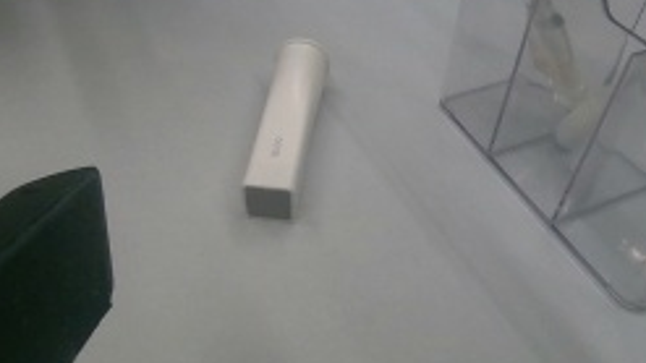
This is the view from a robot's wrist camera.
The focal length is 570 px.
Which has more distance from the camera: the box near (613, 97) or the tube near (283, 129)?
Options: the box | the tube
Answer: the tube
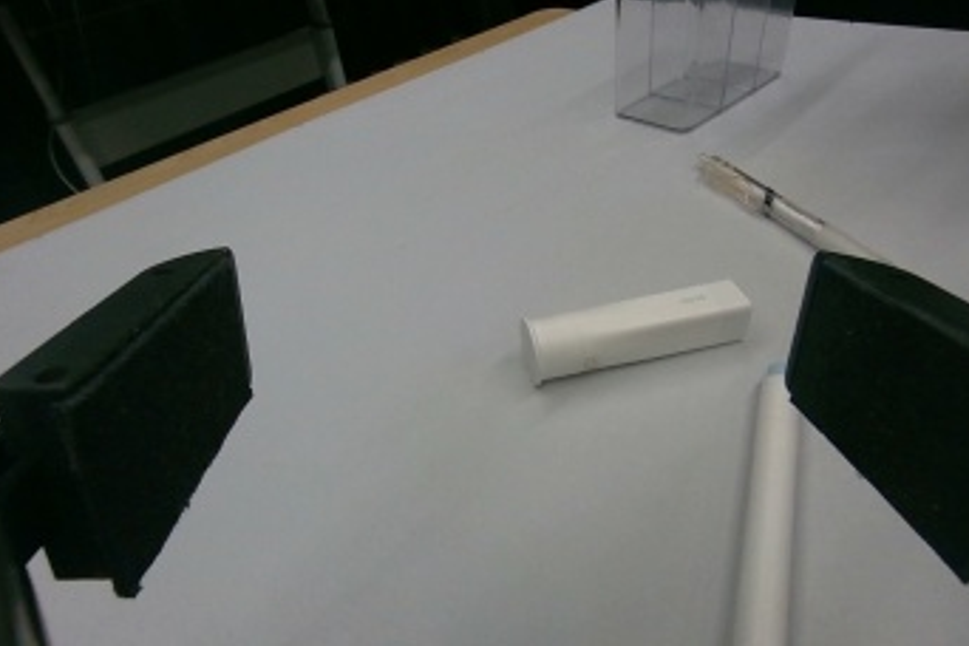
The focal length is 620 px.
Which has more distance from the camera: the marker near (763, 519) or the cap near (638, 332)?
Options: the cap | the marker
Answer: the cap
